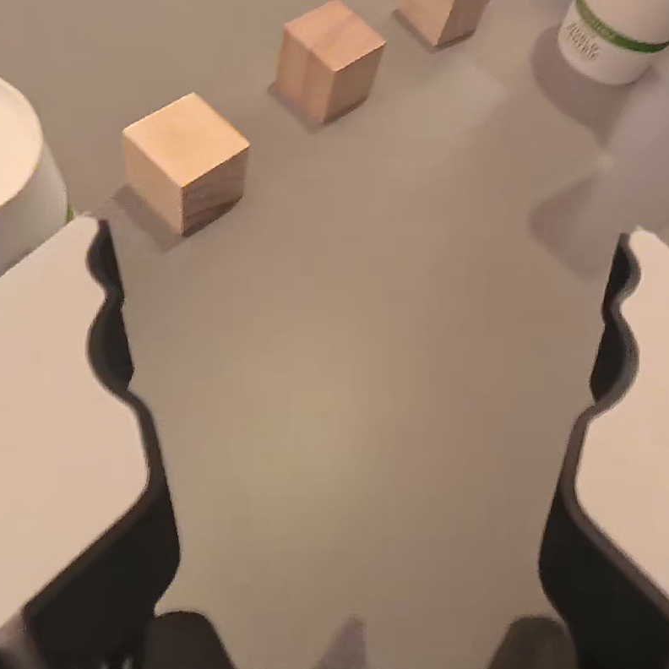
From this vantage point, how far off is point (456, 383), in inches?
Around 12.3 inches
Find the depth of point (291, 595). (Unit: inches)
Around 10.3 inches
So how far away from us is point (388, 372) in this picture, in inches?
Around 12.1 inches
distance from camera to point (470, 481), in inches?
Around 11.5 inches
What distance is point (147, 370) from the camera at, in inches?
Around 11.3 inches
Depth of point (199, 590) from the viewer, in inches?
Around 10.1 inches
Quick one: depth of point (114, 167), in inches?
Around 12.8 inches
